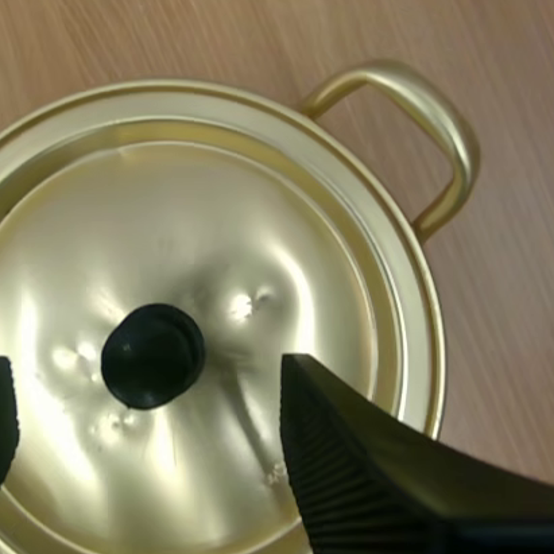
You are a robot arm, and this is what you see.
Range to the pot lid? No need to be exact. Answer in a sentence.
I'd say 17 cm.
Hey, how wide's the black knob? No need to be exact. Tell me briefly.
3 cm wide.
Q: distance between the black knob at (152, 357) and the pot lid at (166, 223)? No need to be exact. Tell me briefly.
Somewhere around 5 cm.
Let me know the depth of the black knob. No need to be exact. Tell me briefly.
Looks like 14 cm.
